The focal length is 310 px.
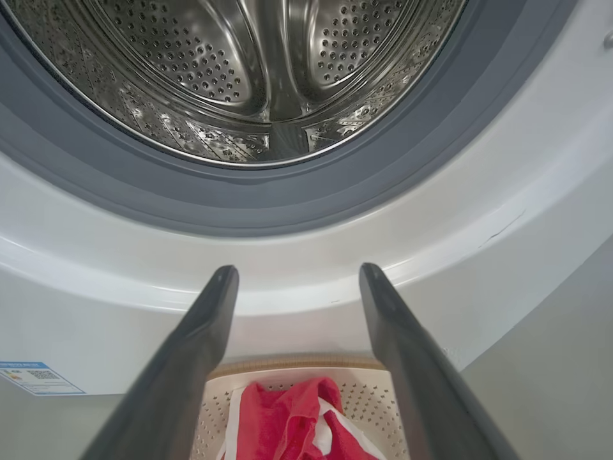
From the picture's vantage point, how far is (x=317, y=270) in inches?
11.55

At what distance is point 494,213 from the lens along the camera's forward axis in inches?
9.69

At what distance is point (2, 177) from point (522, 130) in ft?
1.089

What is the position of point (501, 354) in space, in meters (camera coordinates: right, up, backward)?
(0.247, -0.158, -0.388)

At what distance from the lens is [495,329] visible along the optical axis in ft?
1.115

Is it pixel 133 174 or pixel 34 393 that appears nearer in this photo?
pixel 133 174

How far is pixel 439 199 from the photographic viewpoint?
239mm

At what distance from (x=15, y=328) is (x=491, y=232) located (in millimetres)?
420

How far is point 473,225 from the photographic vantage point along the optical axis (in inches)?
10.04

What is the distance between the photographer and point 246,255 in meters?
0.277

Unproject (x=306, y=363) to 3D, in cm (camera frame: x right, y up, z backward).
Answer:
(0.0, -14.5, -33.3)

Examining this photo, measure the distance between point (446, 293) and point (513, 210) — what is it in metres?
0.097

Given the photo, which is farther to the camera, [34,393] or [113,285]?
[34,393]

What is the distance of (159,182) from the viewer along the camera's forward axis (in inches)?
9.50

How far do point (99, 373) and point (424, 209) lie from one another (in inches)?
15.04

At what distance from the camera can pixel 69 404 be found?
38.2cm

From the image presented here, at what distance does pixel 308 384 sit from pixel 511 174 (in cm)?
25.0

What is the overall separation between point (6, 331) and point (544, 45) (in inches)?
17.81

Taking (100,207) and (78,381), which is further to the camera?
(78,381)

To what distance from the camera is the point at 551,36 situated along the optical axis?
16.3 centimetres

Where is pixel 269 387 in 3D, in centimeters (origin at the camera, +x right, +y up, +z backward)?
(-4.1, -17.6, -33.8)
